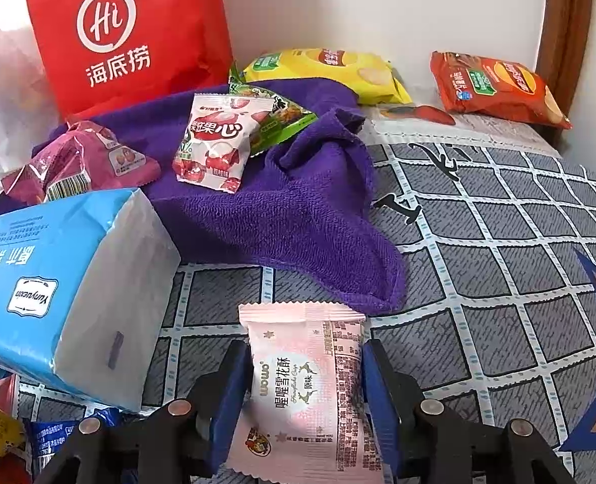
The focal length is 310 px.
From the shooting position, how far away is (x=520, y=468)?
0.042 meters

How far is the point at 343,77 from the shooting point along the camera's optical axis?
0.291m

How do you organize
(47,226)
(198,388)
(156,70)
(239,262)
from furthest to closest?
(156,70), (239,262), (47,226), (198,388)

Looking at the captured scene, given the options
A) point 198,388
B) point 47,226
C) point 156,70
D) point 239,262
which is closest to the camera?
point 198,388

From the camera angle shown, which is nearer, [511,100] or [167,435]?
[167,435]

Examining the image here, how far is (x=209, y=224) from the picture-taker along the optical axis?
0.462 ft

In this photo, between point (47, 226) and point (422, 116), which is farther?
point (422, 116)

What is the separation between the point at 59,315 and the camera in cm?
7.5

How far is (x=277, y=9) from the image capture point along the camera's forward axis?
1.048 feet

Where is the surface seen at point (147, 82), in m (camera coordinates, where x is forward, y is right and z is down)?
(0.286, -0.166, -0.181)

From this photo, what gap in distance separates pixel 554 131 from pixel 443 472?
1.674ft

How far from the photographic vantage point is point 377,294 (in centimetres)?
13.0

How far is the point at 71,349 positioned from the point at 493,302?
0.563 ft

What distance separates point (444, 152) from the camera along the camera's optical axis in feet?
0.695

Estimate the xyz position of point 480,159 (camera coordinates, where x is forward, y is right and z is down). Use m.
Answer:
(0.207, 0.141, -0.067)

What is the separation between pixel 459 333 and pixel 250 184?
0.150 m

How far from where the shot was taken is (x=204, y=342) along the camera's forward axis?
12.8 centimetres

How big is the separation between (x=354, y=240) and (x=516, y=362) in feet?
0.298

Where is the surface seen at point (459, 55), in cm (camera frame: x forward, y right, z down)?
(31.6, 20.8, -25.2)

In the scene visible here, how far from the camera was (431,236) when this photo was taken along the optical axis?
15.6 centimetres

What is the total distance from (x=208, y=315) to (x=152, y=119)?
264 mm

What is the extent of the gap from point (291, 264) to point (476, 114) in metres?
0.317

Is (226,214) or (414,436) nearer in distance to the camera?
(414,436)
